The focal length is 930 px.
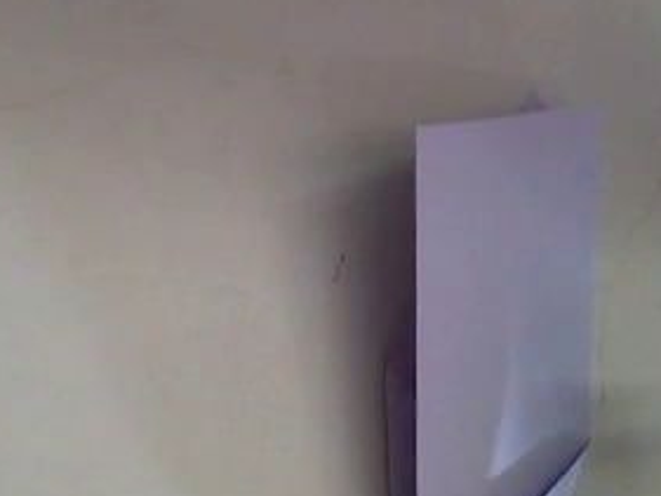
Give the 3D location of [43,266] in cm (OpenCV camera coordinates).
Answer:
(-5.3, 0.3, 16.8)

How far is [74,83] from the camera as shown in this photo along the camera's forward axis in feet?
0.57

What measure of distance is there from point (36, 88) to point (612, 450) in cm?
21.1

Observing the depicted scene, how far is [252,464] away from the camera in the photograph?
7.85 inches

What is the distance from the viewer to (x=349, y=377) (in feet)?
0.72

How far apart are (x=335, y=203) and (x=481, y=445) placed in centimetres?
7.0

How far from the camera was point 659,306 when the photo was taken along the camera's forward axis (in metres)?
0.31

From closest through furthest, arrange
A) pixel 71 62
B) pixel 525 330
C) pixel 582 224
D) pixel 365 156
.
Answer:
pixel 71 62 → pixel 365 156 → pixel 525 330 → pixel 582 224

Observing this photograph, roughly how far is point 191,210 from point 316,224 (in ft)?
0.11

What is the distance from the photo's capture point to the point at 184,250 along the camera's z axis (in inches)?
7.43

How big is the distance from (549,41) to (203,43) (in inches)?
4.73

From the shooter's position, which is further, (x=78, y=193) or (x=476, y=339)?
(x=476, y=339)

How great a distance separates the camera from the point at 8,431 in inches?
6.42

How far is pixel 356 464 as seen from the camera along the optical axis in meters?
0.22

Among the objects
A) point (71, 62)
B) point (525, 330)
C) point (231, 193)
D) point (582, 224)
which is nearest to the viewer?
point (71, 62)

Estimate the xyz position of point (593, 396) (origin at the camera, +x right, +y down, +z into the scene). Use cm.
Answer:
(8.0, 4.5, 28.6)

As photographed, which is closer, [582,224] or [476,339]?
[476,339]

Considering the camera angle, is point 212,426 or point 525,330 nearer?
point 212,426

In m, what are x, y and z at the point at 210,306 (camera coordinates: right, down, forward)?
(-0.025, 0.012, 0.193)

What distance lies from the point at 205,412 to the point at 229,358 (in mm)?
12

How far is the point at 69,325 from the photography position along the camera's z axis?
171 millimetres

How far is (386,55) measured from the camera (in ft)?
0.75

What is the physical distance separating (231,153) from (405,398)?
0.08 meters
